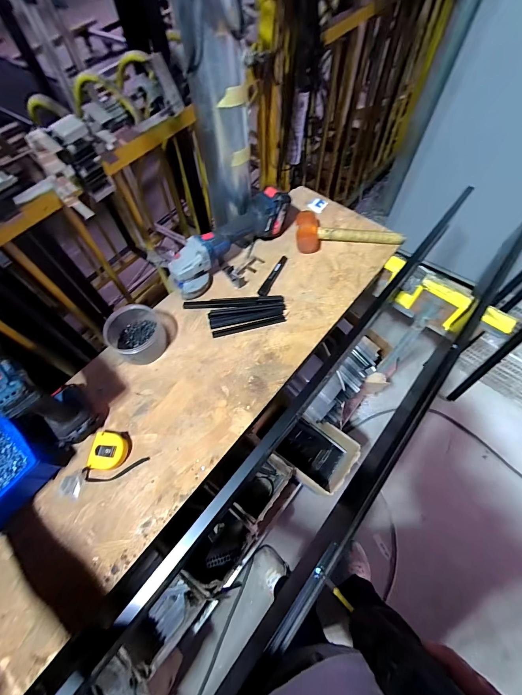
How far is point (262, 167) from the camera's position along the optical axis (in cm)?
115.2

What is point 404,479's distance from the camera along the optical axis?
4.602ft

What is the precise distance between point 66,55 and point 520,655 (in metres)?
2.788

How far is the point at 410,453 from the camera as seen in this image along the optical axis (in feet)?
4.720

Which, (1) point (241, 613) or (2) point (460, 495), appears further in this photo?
(2) point (460, 495)

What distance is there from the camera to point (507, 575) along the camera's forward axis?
4.133 feet

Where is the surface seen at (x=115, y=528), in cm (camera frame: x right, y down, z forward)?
(-26.4, 32.9, 55.3)

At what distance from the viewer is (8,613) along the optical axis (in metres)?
0.505

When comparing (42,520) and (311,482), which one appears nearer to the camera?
(42,520)

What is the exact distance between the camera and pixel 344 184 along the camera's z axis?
6.241ft

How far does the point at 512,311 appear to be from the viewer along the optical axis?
146.8 cm

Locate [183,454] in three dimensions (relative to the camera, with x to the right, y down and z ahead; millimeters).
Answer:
(-155, 213, 606)

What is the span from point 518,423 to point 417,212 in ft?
3.909

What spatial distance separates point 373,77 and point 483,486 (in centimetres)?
206.9

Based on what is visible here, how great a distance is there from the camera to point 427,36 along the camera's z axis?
5.580 ft

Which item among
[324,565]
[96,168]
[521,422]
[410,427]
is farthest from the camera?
[521,422]

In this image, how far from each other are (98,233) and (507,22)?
1.780m

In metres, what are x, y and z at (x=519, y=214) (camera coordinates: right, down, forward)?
(1.071, -0.550, 1.262)

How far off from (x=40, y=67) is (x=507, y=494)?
2509mm

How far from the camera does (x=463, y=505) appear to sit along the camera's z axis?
138.0 cm

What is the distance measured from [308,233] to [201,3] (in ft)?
1.512

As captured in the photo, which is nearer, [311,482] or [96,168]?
[96,168]

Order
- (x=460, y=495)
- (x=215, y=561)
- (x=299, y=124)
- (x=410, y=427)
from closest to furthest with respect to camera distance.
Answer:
1. (x=410, y=427)
2. (x=215, y=561)
3. (x=299, y=124)
4. (x=460, y=495)
